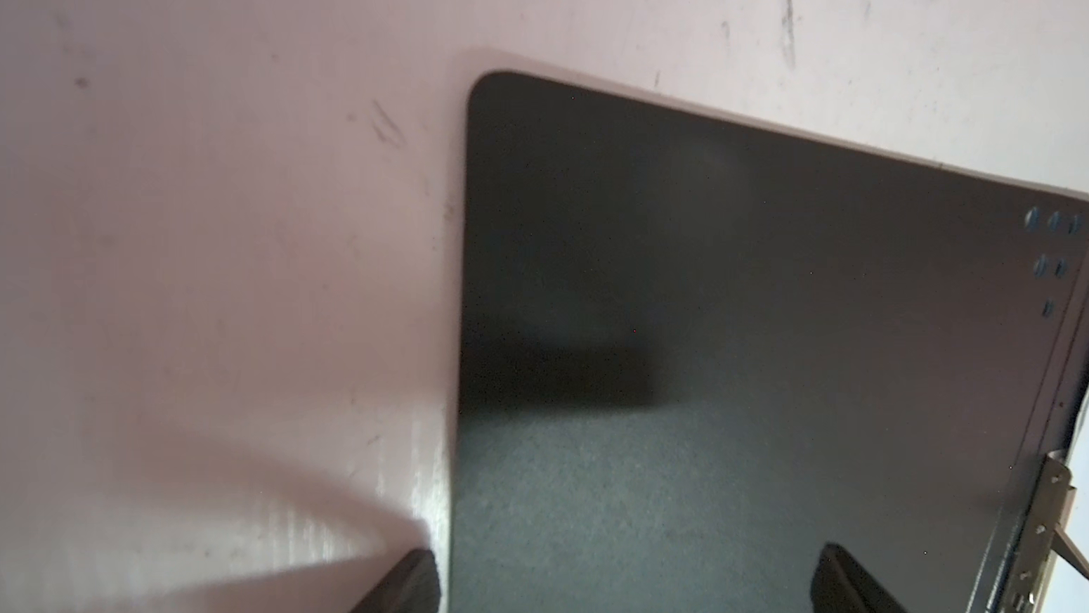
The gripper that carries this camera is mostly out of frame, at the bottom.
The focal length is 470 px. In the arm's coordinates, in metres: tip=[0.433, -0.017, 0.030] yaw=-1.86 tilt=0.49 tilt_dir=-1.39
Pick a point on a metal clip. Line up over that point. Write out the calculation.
Metal clip: pixel (1047, 539)
Where the gripper would land: (577, 528)
Error right in the image: about 0.230 m
Error up in the image: about -0.078 m
Image right, in the arm's axes = (cos(yaw), sin(yaw)) = (cos(-1.86), sin(-1.86)) = (-0.285, -0.958)
Image up, in the arm's axes = (-sin(yaw), cos(yaw)) = (0.958, -0.285)
Move = error right * image right + error up * image up = 0.230 * (-0.285, -0.958) + (-0.078) * (0.958, -0.285) = (-0.140, -0.198) m
Goal = tip + move = (0.433, -0.017) + (-0.140, -0.198) = (0.293, -0.215) m
Distance to move = sqrt((-0.140)^2 + (-0.198)^2) = 0.242 m
Lined up already (within 0.02 m)? 0.242 >= 0.02, so no
